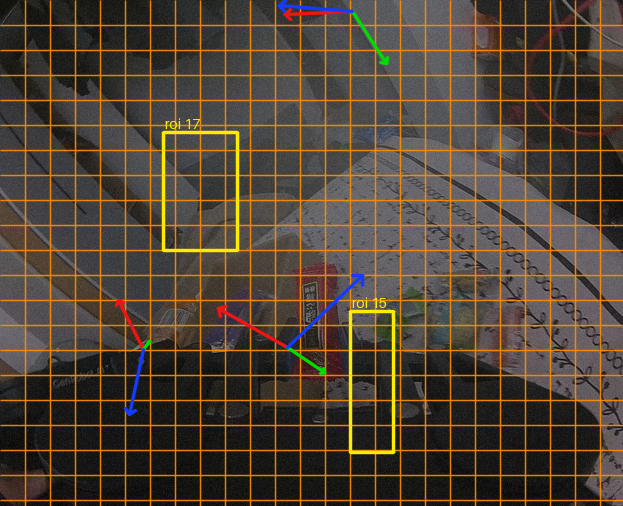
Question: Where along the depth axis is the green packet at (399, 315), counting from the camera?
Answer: The camera is 25.7 cm from the green packet at (399, 315).

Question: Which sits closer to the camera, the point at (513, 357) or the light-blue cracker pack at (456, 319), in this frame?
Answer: Looks like the point at (513, 357).

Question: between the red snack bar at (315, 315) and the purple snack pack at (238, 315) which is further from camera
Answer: The purple snack pack is further.

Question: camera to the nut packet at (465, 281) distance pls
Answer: It's 24.7 cm away.

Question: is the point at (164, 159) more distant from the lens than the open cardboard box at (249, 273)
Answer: Yes.

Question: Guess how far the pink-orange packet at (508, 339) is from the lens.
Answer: Looks like 18.9 cm.

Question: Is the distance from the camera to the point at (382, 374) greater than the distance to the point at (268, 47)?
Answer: No.

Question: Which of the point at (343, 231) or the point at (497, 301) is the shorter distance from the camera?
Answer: The point at (497, 301) sits closer.

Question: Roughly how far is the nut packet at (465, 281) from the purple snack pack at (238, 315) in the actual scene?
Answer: Looks like 26.7 cm.

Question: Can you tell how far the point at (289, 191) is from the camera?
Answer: 136.8 cm from the camera.

